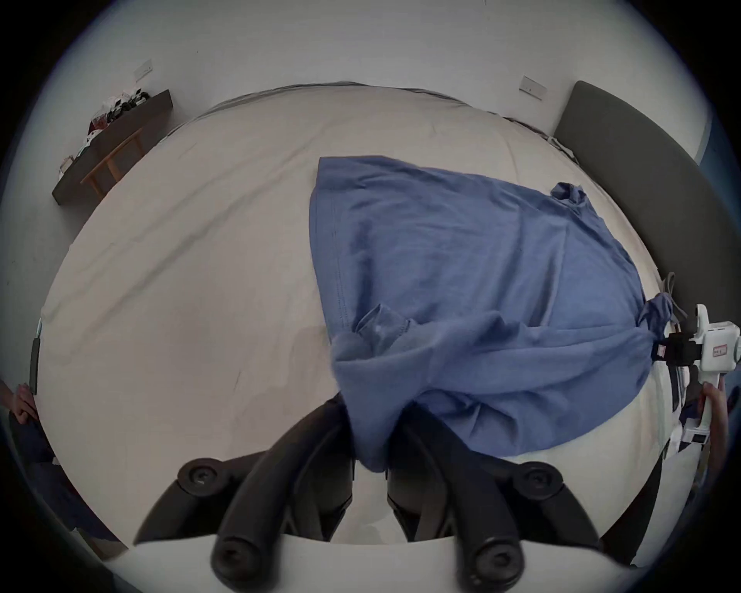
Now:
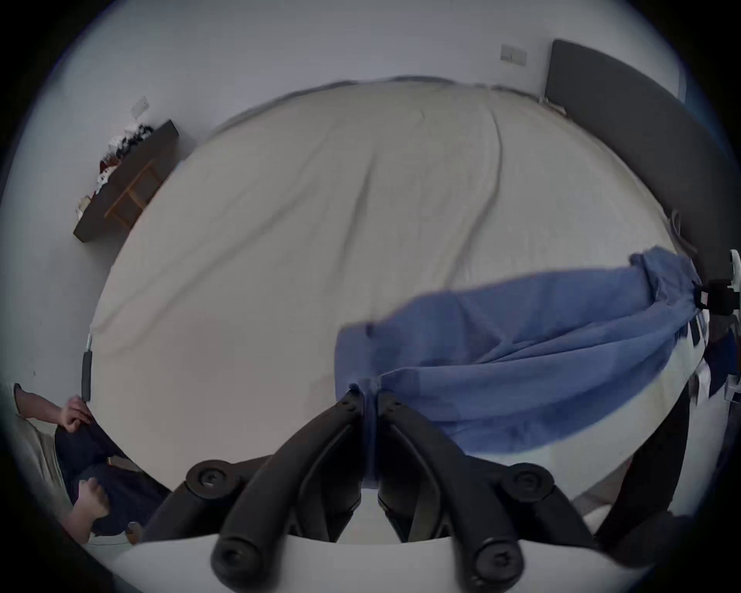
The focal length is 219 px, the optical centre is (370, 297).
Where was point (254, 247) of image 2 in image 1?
[192, 268]
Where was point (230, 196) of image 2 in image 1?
[189, 188]
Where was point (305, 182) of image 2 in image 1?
[275, 183]
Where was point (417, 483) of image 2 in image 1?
on the gripper
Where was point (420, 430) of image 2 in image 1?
on the gripper
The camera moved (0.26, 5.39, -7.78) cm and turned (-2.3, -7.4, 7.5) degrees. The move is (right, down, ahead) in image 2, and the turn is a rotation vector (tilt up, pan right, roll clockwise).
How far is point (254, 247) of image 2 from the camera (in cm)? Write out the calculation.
Match in image 1: (192, 268)
Lens distortion: too large to triangulate
Depth ≈ 26.9 cm
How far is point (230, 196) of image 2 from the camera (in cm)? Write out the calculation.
Match in image 1: (189, 188)
Lens distortion: too large to triangulate
Depth ≈ 34.7 cm
